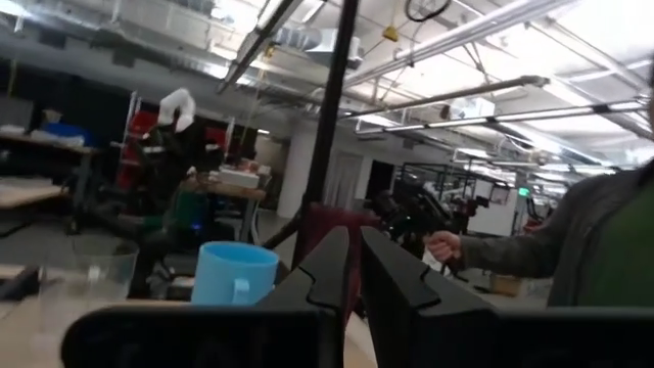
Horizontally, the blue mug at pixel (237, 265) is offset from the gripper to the left.
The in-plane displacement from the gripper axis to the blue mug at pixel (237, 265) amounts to 10.3 cm left and 13.3 cm down.
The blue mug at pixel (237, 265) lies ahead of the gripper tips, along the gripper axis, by 19.0 cm.
